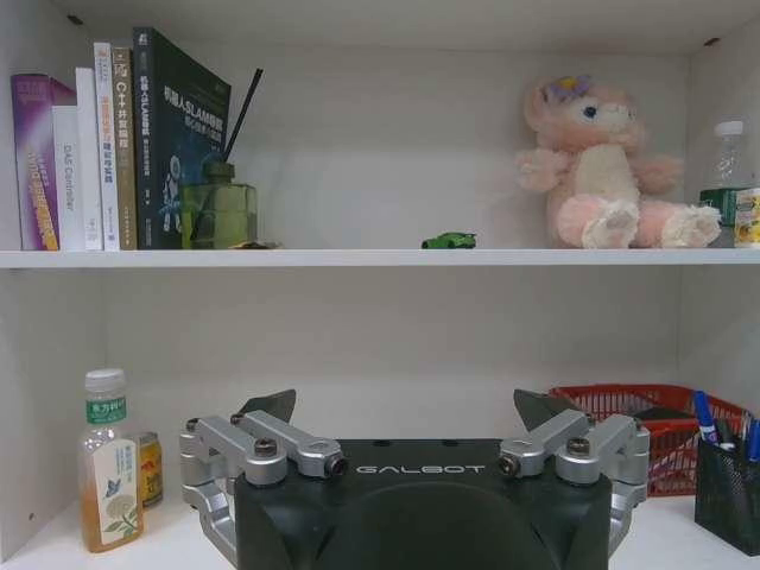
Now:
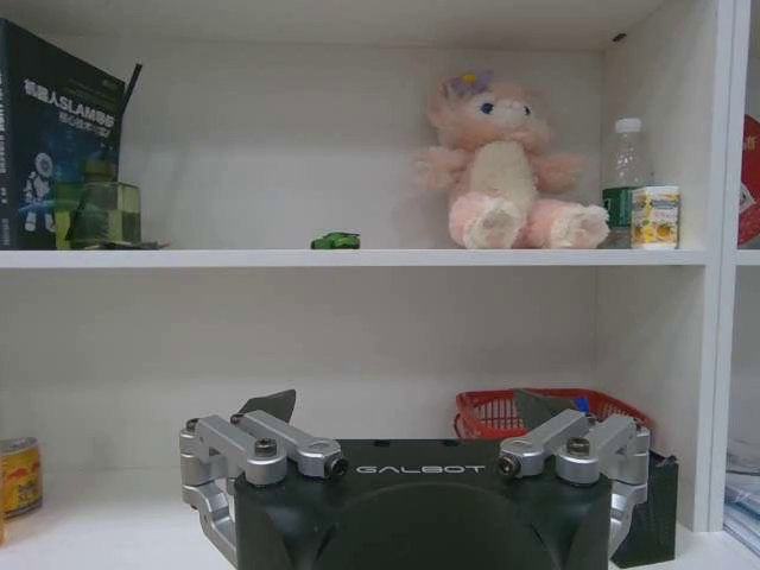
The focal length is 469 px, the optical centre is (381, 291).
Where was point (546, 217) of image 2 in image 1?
[654, 218]
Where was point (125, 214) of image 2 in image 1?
[248, 214]
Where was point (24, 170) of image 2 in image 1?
[163, 172]
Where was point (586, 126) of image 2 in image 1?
[672, 128]
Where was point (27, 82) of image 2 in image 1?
[166, 88]
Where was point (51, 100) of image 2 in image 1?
[180, 104]
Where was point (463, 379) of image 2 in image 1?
[551, 375]
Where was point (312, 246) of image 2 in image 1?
[424, 246]
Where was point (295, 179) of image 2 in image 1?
[392, 181]
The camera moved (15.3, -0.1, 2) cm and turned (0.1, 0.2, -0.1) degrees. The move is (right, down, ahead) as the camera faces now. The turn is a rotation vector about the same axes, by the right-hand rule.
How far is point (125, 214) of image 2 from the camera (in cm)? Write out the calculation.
Match in image 1: (248, 214)
Lens distortion: small
Corrected for the turn = (248, 214) rotated by (-0.1, -0.2, 0.1) degrees = (246, 215)
Parallax in x = 246 − 125 = 121 px
Pixels from centre = 246 − 381 = -135 px
Depth = (focal length × move right − pixels from centre × move ahead) ÷ parallax = (469 × 15.3 − (-135) × 2) ÷ 121 = (7175.7 − (-270)) ÷ 121 = 7445.7 ÷ 121 = 61.5 cm
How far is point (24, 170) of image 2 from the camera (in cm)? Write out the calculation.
Match in image 1: (163, 172)
Lens distortion: small
Corrected for the turn = (163, 172) rotated by (-0.1, -0.2, 0.1) degrees = (161, 172)
Parallax in x = 161 − 24 = 137 px
Pixels from centre = 161 − 381 = -220 px
Depth = (focal length × move right − pixels from centre × move ahead) ÷ parallax = (469 × 15.3 − (-220) × 2) ÷ 137 = (7175.7 − (-440)) ÷ 137 = 7615.7 ÷ 137 = 55.6 cm
